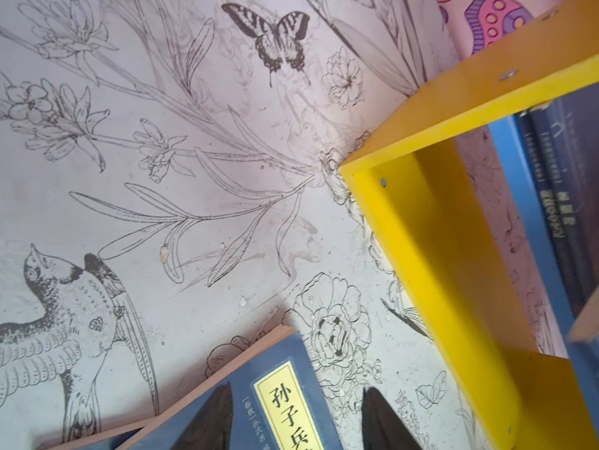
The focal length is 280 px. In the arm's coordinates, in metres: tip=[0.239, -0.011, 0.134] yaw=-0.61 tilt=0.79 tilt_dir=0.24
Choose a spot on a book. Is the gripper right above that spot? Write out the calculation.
Book: at (254, 416)
Where the gripper would land: (192, 335)
Gap right in the image ~ 0.034 m
Gap up in the image ~ -0.049 m
Image right, in the arm's axes = (cos(yaw), sin(yaw)) = (cos(-0.61), sin(-0.61)) = (0.820, -0.573)
Image up, in the arm's axes = (-sin(yaw), cos(yaw)) = (0.573, 0.820)
Move = gap right * image right + gap up * image up = 0.034 * (0.820, -0.573) + (-0.049) * (0.573, 0.820) = (0.000, -0.060) m
Goal = tip + move = (0.239, -0.011) + (0.000, -0.060) = (0.239, -0.071) m
Distance to move = sqrt(0.000**2 + (-0.060)**2) = 0.060 m
Lined up (within 0.02 m)? 0.060 >= 0.02, so no
